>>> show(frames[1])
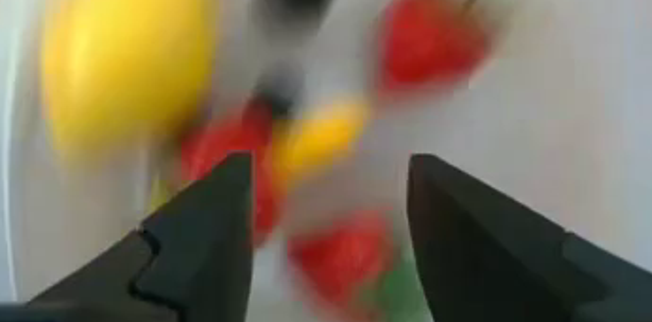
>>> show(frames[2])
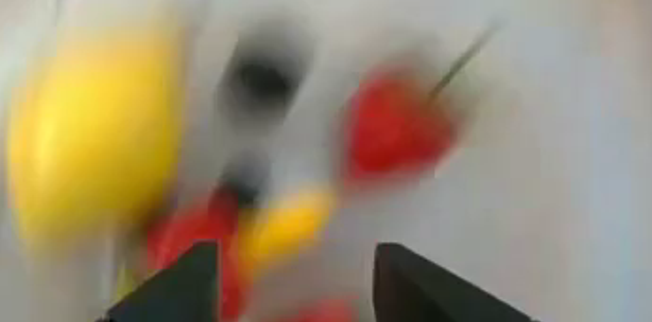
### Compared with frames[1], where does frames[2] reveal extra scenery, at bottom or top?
top

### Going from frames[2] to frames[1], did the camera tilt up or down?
down

